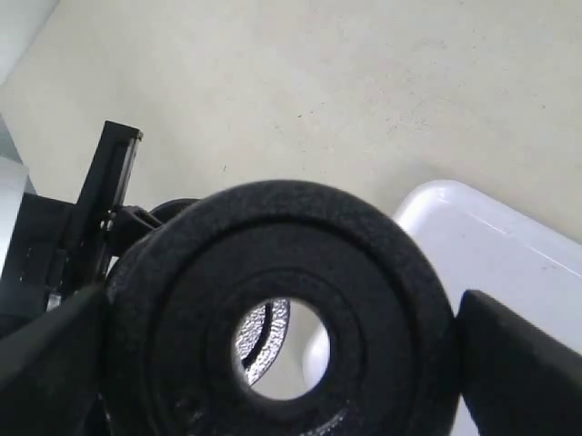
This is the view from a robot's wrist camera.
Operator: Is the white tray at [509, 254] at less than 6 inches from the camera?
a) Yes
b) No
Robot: b
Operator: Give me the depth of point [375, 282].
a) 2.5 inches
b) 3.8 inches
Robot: b
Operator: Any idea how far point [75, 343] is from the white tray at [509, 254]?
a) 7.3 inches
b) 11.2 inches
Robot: b
